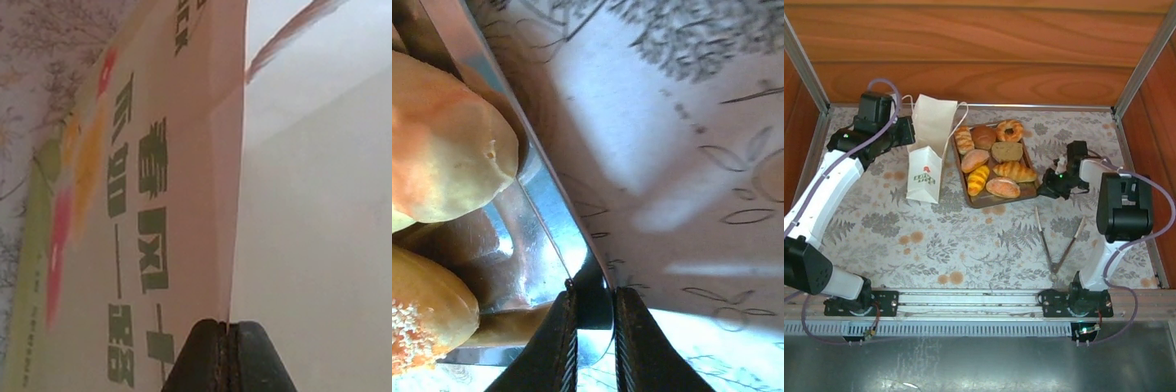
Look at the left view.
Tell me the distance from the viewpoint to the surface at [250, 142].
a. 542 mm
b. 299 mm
b
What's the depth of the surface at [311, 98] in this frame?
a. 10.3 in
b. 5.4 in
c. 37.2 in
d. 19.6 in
a
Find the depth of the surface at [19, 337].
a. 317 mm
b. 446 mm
a
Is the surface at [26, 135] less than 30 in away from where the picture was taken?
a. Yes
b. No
a
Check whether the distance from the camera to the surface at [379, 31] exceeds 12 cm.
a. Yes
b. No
a
